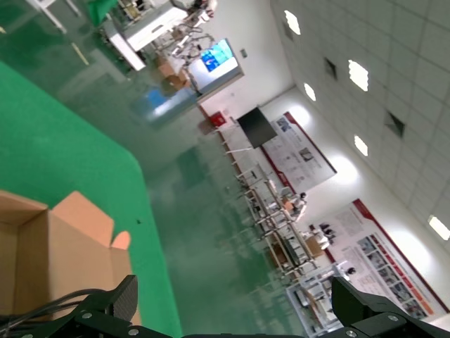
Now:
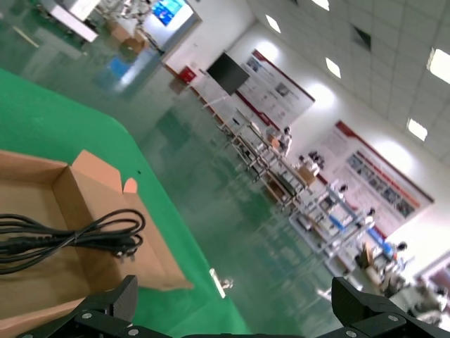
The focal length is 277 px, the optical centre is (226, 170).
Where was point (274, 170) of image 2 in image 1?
[281, 233]
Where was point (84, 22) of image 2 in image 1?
[136, 52]
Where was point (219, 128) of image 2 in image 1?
[235, 177]
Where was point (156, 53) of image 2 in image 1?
[194, 94]
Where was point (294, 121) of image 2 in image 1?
[312, 188]
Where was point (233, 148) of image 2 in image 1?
[244, 201]
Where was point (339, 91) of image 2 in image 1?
[363, 170]
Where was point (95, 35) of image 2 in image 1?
[143, 66]
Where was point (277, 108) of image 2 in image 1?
[297, 171]
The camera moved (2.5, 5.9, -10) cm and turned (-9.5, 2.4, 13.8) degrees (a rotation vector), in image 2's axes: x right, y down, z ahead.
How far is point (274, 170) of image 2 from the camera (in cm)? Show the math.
Match in image 1: (281, 233)
Lens distortion: small
Without the rotation = (281, 233) rotated by (9.5, -2.4, -13.8) degrees = (276, 173)
Parallax in y = 173 − 170 = 3 px, too small to triangulate
Depth by eye ≈ 535.9 cm
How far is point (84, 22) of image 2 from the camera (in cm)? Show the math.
Match in image 1: (136, 52)
Lens distortion: small
Without the rotation = (136, 52) rotated by (9.5, -2.4, -13.8) degrees = (81, 21)
Parallax in x = 81 − 84 = -3 px, too small to triangulate
Depth by eye ≈ 363.8 cm
